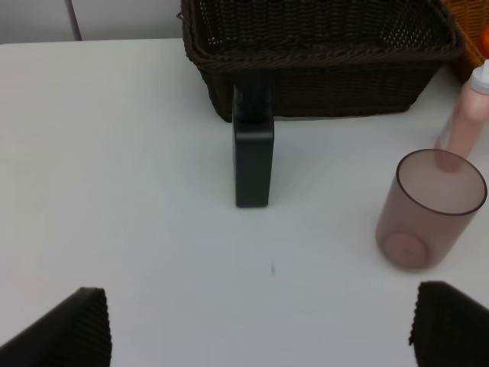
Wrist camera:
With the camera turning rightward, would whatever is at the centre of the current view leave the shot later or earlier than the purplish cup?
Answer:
earlier
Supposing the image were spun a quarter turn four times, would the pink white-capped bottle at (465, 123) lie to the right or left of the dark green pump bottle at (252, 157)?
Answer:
right
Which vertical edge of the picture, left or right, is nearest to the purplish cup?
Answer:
right
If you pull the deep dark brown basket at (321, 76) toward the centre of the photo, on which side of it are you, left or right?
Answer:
left
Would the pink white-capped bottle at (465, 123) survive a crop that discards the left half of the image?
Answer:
yes
